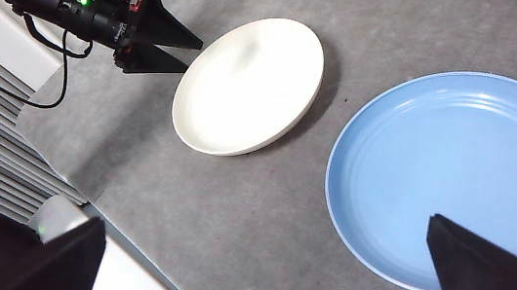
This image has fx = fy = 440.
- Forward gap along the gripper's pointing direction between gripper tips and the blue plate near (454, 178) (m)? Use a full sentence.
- Counting only the direction the gripper points, the blue plate near (454, 178) is ahead of the jaw tips by 0.222m.
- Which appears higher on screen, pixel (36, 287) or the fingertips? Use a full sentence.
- The fingertips are higher in the picture.
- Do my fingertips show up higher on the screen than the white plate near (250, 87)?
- No.
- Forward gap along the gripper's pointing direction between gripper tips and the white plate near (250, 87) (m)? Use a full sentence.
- Counting only the direction the gripper points, the white plate near (250, 87) is ahead of the jaw tips by 0.416m.
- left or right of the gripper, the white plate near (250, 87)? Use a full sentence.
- Relative to the gripper, the white plate near (250, 87) is on the left.
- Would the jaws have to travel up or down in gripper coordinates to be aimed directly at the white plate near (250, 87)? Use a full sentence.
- To aim directly at the white plate near (250, 87), the end effector must shift, in its own frame, down.
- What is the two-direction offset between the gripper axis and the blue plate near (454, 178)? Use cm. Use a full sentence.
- In the end effector's frame, pointing the fingers straight at the blue plate near (454, 178) calls for a shift of 15.6cm right and 10.3cm down.
